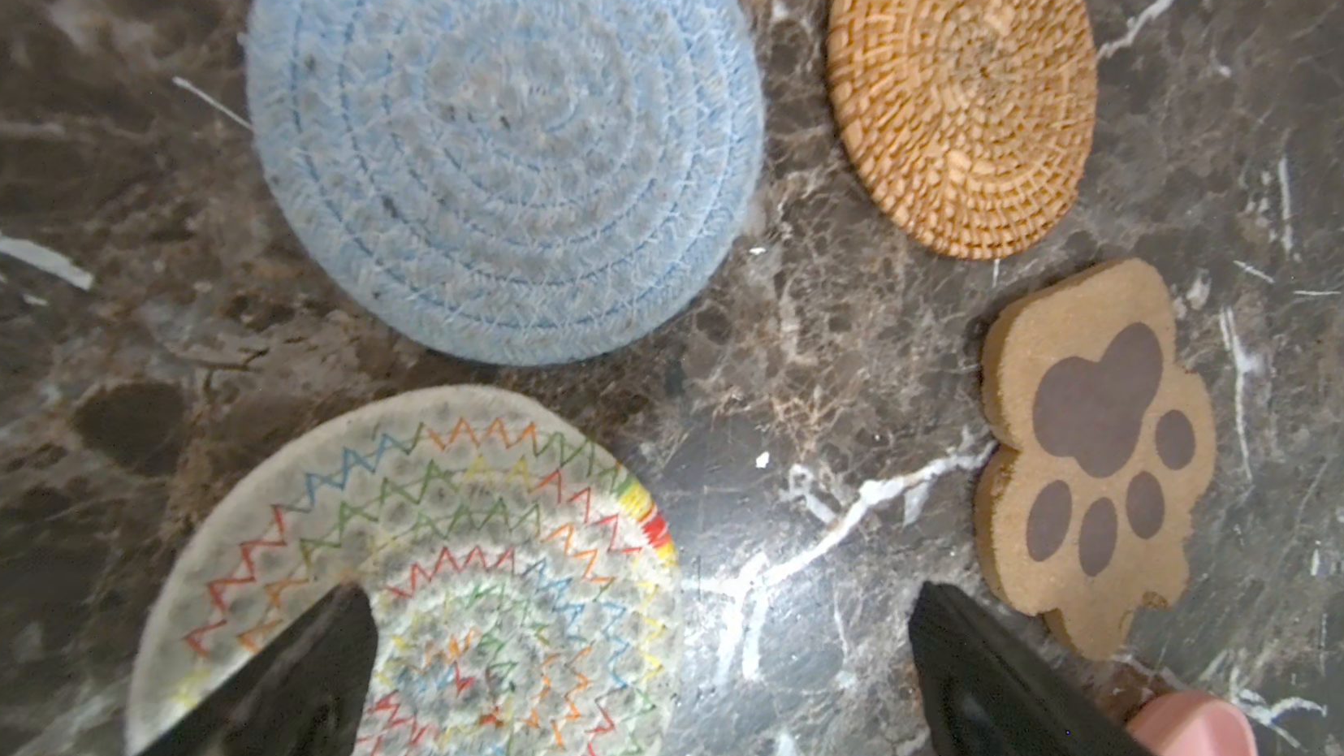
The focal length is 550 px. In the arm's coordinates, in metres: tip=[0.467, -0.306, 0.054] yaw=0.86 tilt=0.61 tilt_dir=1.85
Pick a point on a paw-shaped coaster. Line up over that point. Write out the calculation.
Paw-shaped coaster: at (1099, 474)
Going straight down, the gripper lands at: (599, 550)
Error right in the image ≈ 0.173 m
Error up in the image ≈ 0.000 m
Image right, in the arm's axes = (cos(yaw), sin(yaw)) = (cos(0.86), sin(0.86)) = (0.652, 0.758)
Image up, in the arm's axes = (-sin(yaw), cos(yaw)) = (-0.758, 0.652)
Move = error right * image right + error up * image up = 0.173 * (0.652, 0.758) + 0.000 * (-0.758, 0.652) = (0.113, 0.131) m
Target = tip + move = (0.467, -0.306) + (0.113, 0.131) = (0.580, -0.175) m
Distance to move = sqrt(0.113^2 + 0.131^2) = 0.173 m
Lined up already (within 0.02 m)? 0.173 >= 0.02, so no
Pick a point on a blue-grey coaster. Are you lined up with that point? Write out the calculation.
Blue-grey coaster: at (503, 78)
Going straight down, the gripper lands at: (599, 550)
Error right in the image ≈ -0.021 m
Error up in the image ≈ 0.097 m
Image right, in the arm's axes = (cos(yaw), sin(yaw)) = (cos(0.86), sin(0.86)) = (0.652, 0.758)
Image up, in the arm's axes = (-sin(yaw), cos(yaw)) = (-0.758, 0.652)
Move = error right * image right + error up * image up = -0.021 * (0.652, 0.758) + 0.097 * (-0.758, 0.652) = (-0.087, 0.047) m
Target = tip + move = (0.467, -0.306) + (-0.087, 0.047) = (0.380, -0.259) m
Distance to move = sqrt((-0.087)^2 + 0.047^2) = 0.099 m
Lined up (within 0.02 m)? 0.099 >= 0.02, so no
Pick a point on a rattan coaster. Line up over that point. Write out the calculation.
Rattan coaster: at (957, 51)
Going straight down, the gripper lands at: (599, 550)
Error right in the image ≈ 0.109 m
Error up in the image ≈ 0.123 m
Image right, in the arm's axes = (cos(yaw), sin(yaw)) = (cos(0.86), sin(0.86)) = (0.652, 0.758)
Image up, in the arm's axes = (-sin(yaw), cos(yaw)) = (-0.758, 0.652)
Move = error right * image right + error up * image up = 0.109 * (0.652, 0.758) + 0.123 * (-0.758, 0.652) = (-0.022, 0.163) m
Target = tip + move = (0.467, -0.306) + (-0.022, 0.163) = (0.445, -0.143) m
Distance to move = sqrt((-0.022)^2 + 0.163^2) = 0.164 m
Lined up already (within 0.02 m)? 0.164 >= 0.02, so no
